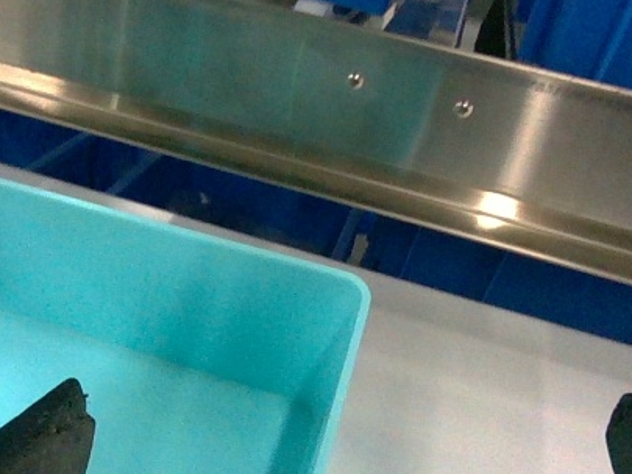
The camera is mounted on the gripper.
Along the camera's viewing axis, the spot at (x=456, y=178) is 13.4 inches out.
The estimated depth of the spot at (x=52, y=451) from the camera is 3.3 inches.
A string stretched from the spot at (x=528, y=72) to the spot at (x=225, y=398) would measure 8.8 inches.
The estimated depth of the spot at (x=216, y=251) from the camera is 11.4 inches.
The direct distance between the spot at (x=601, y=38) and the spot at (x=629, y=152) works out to 2.2 inches.
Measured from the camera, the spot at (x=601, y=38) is 11.7 inches away.
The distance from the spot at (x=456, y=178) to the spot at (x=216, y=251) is 5.4 inches.
